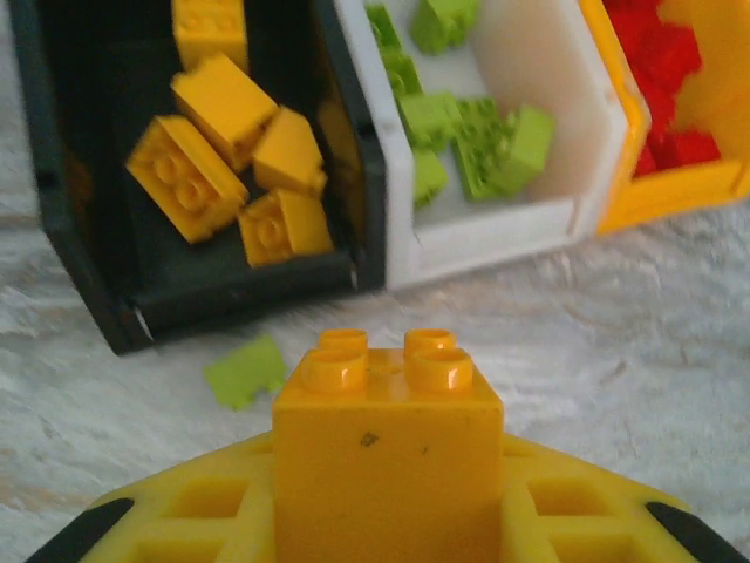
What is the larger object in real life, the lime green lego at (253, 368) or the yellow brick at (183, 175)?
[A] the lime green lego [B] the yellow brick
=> B
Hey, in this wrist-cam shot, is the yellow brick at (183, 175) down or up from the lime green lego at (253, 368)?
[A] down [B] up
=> B
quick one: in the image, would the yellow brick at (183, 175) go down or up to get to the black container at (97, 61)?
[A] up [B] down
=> A
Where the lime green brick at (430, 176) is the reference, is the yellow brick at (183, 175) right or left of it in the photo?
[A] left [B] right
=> A
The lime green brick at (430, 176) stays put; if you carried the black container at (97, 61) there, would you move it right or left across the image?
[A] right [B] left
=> A
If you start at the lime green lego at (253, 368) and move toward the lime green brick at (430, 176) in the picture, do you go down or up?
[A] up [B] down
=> A
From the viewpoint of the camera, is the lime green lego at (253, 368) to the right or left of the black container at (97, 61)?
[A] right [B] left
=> A
